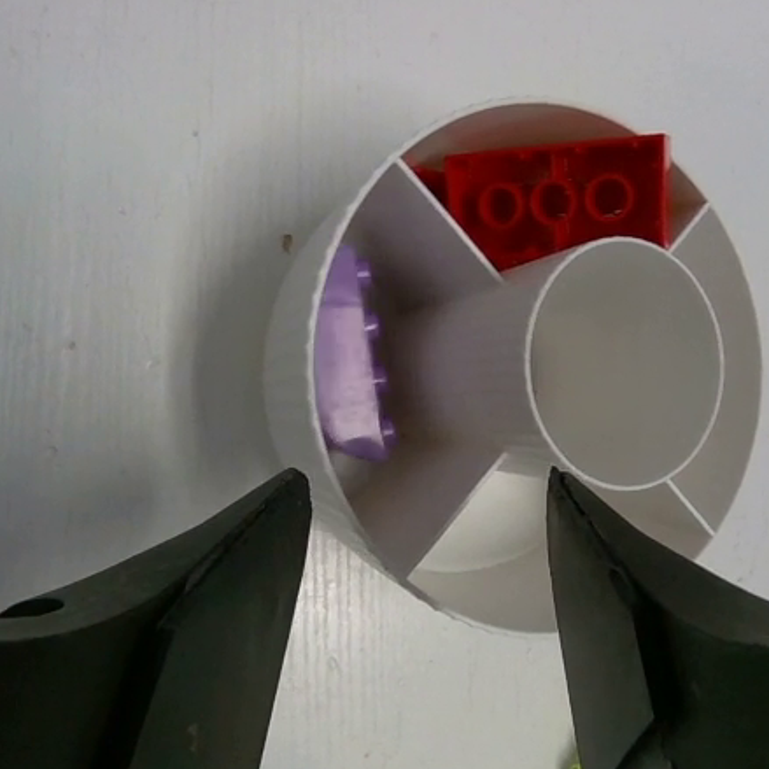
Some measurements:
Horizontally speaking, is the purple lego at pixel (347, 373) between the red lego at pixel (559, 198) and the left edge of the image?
yes
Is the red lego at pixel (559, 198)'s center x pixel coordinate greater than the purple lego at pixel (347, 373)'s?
yes
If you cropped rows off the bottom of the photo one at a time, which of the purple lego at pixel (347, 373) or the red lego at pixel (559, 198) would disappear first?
the purple lego
